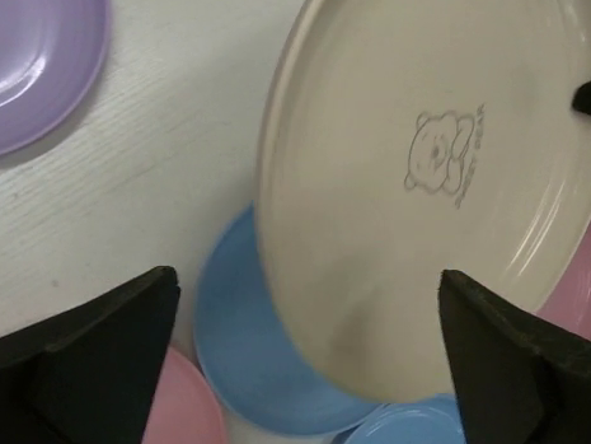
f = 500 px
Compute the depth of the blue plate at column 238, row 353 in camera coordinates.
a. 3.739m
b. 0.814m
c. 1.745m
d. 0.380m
d
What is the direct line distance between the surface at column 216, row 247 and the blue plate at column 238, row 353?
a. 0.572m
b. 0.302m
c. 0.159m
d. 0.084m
d
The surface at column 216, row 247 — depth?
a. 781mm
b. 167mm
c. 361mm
c
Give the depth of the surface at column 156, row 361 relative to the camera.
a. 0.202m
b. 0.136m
b
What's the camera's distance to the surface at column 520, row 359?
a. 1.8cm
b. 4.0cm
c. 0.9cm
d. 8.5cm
d
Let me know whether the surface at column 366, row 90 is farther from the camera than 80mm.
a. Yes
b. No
a
